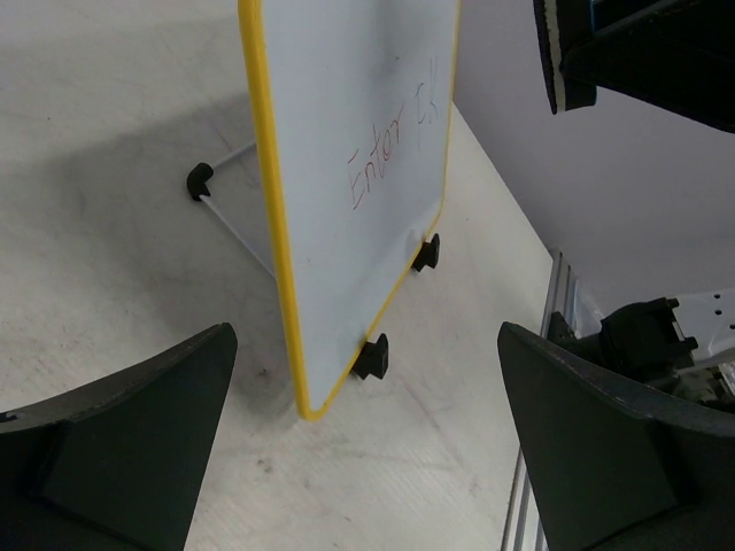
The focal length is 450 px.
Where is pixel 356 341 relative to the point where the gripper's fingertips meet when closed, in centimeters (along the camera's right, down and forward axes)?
(-0.7, 1.9, 12.7)

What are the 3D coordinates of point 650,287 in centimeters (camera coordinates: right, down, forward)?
(49.9, 0.8, 79.6)

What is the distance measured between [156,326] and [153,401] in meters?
0.140

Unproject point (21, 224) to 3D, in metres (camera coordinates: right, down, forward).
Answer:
(-0.154, -0.026, 0.196)

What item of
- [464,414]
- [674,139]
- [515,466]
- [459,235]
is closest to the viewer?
[464,414]

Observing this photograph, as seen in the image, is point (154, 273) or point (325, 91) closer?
point (325, 91)

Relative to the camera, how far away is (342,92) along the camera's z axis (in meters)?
0.195

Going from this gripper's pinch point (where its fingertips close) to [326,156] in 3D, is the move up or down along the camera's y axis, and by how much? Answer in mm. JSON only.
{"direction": "up", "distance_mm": 71}

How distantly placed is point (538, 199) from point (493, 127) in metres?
0.147

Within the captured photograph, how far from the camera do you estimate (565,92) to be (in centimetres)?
20.6

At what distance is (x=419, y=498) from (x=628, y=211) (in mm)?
651

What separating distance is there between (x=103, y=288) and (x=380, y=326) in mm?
194

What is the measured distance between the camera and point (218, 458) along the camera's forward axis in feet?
0.716

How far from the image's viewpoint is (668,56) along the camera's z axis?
7.32 inches

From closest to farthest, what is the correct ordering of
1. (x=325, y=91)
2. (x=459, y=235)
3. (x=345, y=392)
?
(x=325, y=91), (x=345, y=392), (x=459, y=235)

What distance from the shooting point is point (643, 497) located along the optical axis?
72 mm

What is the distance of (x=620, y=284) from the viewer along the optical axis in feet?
2.666

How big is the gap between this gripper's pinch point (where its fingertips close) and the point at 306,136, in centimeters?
8.1

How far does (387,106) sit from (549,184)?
0.604 metres

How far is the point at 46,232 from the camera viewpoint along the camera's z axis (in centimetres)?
20.2

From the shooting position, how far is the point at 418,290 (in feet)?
1.353

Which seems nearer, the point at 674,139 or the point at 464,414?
the point at 464,414

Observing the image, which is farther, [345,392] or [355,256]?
[345,392]

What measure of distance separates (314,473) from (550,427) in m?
0.180

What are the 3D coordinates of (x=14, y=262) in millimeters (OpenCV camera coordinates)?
(-151, -9, 189)

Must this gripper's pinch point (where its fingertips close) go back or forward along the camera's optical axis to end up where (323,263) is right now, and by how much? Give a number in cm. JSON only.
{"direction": "forward", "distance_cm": 6.1}

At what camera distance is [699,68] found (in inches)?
7.33
